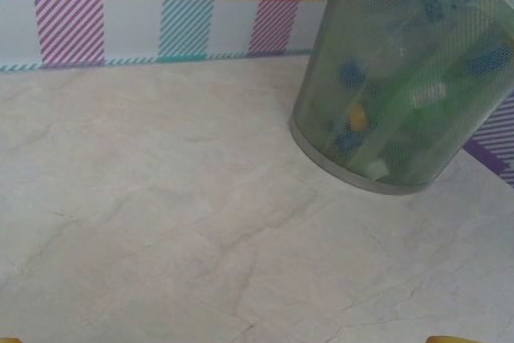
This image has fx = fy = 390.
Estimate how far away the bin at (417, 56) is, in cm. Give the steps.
True size: about 20.3 cm
Edges: (317, 37), (505, 96)
Size in pixels = sqrt((505 - 317)^2 + (96 - 37)^2) = 197 px
Depth = focal length * true size / size in pixels = 390 * 20.3 / 197 = 40.2 cm
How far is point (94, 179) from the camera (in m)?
0.399
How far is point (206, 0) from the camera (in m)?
0.598
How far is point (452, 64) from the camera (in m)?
0.362
